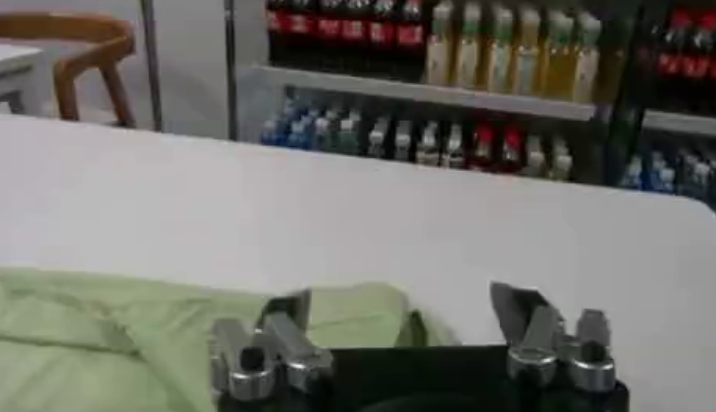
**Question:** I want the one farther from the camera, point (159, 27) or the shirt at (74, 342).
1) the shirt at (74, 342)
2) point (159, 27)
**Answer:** 2

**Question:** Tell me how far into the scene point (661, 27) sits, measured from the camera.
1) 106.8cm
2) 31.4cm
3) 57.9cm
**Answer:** 1

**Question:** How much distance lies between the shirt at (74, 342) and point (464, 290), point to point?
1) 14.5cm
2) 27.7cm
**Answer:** 2

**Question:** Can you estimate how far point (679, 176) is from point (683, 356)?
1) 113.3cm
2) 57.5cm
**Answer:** 1

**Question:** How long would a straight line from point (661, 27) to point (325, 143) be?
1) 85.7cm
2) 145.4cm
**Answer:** 1

